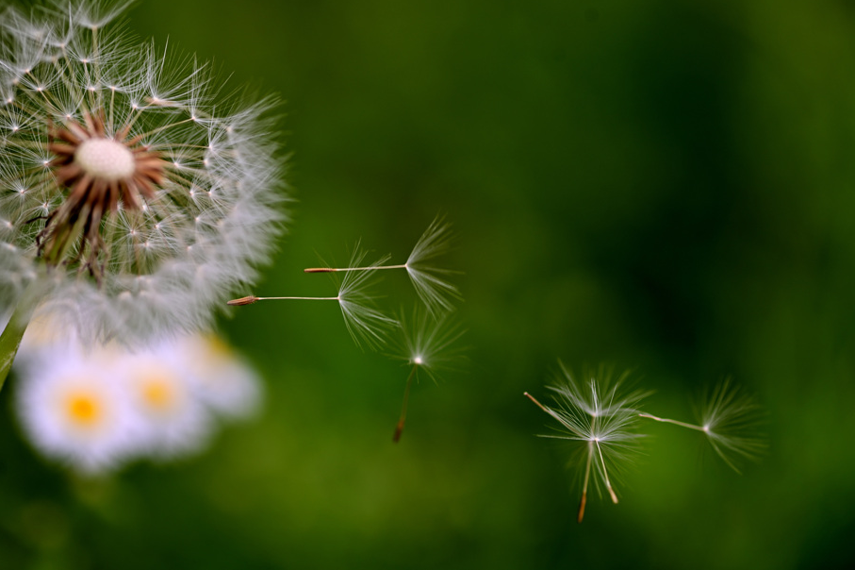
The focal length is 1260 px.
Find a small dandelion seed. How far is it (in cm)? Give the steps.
Position in the image: (348, 303)
Opposite edges: (228, 301), (397, 321)
Span in pixels = sqrt((397 - 228)^2 + (321 - 301)^2) = 170 px
Actual span ≈ 1.9 cm
Depth = focal length * actual span / span in pixels = 1260 * 1.9 / 170 = 14.1 cm
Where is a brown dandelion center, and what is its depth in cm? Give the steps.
Position in the image: (93, 186)
Opposite edges: (58, 263), (119, 130)
Span in pixels = sqrt((119 - 58)^2 + (263 - 130)^2) = 146 px
Actual span ≈ 1.4 cm
Depth = focal length * actual span / span in pixels = 1260 * 1.4 / 146 = 12.1 cm
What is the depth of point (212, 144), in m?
0.149
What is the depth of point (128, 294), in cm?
13.7
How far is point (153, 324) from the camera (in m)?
0.137
